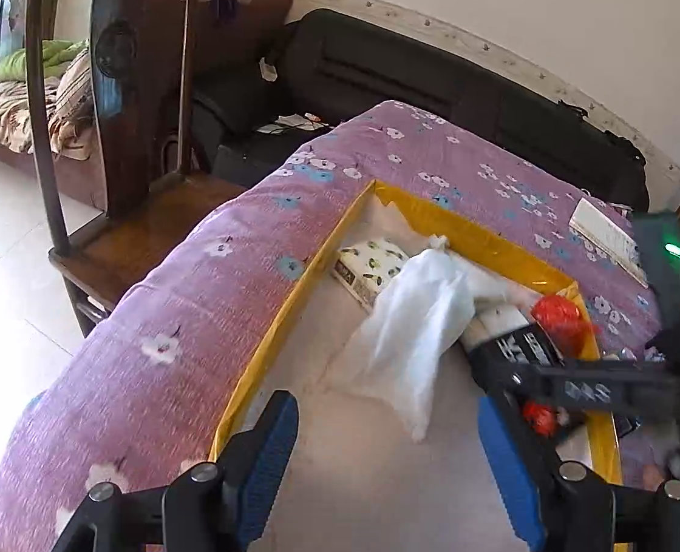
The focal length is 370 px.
Q1. Farther one, the spot at pixel [564, 42] or the flowery pack at [373, 265]?
A1. The spot at pixel [564, 42] sits farther back.

Q2. Distance from the spot at pixel [138, 335] to the flowery pack at [373, 265]?
A2. About 16.5 centimetres, straight-line.

Q3. What's the depth of the spot at pixel [486, 202] in this frame?
A3. It's about 48.6 centimetres away.

Q4. Estimate how far from the lens the spot at pixel [214, 121] is.
A4. I'd say 114.8 centimetres.

Q5. Depth estimate for the spot at pixel [383, 463], please.
A5. 18.6 centimetres from the camera.

Q6. whether the spot at pixel [255, 389] is farther from the viewer than the spot at pixel [125, 131]
A6. No

Q7. Tell me the distance from the viewpoint to the spot at pixel [138, 335].
A7. Approximately 19.5 centimetres.

